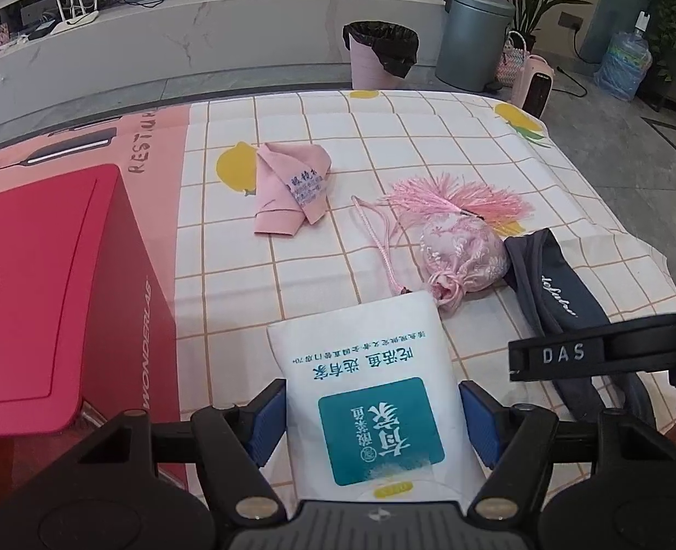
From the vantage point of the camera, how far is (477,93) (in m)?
1.451

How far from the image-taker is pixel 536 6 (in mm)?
1420

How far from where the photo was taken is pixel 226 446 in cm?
7.9

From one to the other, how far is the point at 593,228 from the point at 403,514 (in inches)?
12.68

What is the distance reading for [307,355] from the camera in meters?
0.137

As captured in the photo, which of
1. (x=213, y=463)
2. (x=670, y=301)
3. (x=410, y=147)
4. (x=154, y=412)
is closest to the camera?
(x=213, y=463)

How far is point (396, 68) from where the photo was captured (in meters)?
1.181

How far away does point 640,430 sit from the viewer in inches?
2.60

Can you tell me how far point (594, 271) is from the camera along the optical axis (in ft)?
0.878

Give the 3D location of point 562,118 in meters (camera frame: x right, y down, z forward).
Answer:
(0.905, -0.659, 1.407)

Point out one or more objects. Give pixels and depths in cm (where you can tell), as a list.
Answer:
- pink mat [158,145]: 32.8 cm
- red box [38,299]

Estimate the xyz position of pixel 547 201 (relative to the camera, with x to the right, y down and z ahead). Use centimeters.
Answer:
(18.1, -6.6, 31.9)

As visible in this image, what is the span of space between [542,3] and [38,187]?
2069 millimetres

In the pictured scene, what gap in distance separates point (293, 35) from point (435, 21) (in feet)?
1.878

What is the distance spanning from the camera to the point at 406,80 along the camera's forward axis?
1431 mm

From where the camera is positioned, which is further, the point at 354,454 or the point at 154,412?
the point at 154,412

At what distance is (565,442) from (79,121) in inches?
61.87

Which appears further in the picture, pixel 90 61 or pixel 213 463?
pixel 90 61
